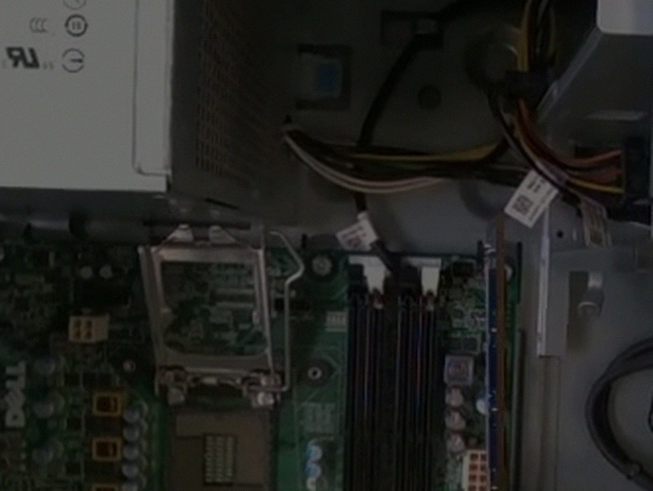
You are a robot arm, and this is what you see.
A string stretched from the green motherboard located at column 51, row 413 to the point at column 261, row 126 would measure 0.148 metres.
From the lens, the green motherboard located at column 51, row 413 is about 0.320 metres away.
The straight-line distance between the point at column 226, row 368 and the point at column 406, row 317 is 0.074 metres.
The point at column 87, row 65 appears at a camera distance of 0.179 metres.
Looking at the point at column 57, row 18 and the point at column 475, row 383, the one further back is the point at column 475, row 383.
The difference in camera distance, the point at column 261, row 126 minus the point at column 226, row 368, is -0.047 metres.
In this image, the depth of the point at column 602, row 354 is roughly 0.311 metres.
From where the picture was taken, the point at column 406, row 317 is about 0.302 metres away.
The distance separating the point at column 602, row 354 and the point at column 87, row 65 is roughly 0.228 metres.
